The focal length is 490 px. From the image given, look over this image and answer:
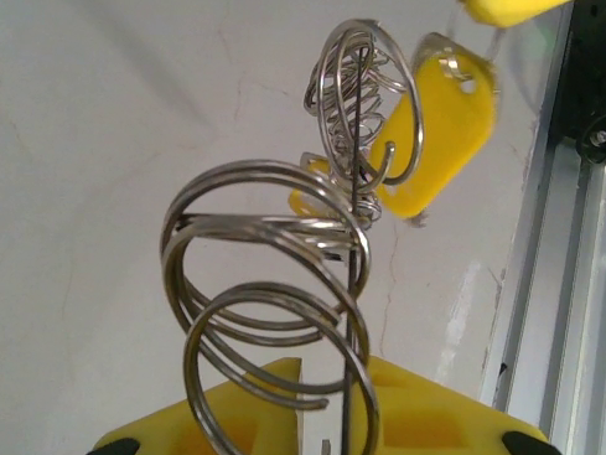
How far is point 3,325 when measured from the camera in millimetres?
284

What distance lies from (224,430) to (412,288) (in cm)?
26.2

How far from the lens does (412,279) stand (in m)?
0.323

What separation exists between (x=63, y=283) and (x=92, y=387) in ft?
0.211

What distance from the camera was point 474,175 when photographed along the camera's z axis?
1.176 feet

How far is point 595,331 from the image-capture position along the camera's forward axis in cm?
32.4

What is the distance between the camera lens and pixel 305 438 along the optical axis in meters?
0.065

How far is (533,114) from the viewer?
1.268 ft

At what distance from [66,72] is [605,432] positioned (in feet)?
1.425

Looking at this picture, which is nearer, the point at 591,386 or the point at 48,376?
the point at 48,376

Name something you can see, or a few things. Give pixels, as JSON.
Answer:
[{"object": "yellow key tag", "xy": [443, 141]}, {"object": "keyring", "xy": [351, 129]}]

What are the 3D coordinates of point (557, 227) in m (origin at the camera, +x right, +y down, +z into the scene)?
(0.186, 0.000, 0.351)

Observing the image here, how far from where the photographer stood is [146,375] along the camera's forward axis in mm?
283

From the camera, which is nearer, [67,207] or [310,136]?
[67,207]

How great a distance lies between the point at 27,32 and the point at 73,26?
33 millimetres

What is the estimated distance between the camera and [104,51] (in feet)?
1.186

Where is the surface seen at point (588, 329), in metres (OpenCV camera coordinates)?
(0.191, 0.068, 0.324)

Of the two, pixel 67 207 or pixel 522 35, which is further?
pixel 522 35
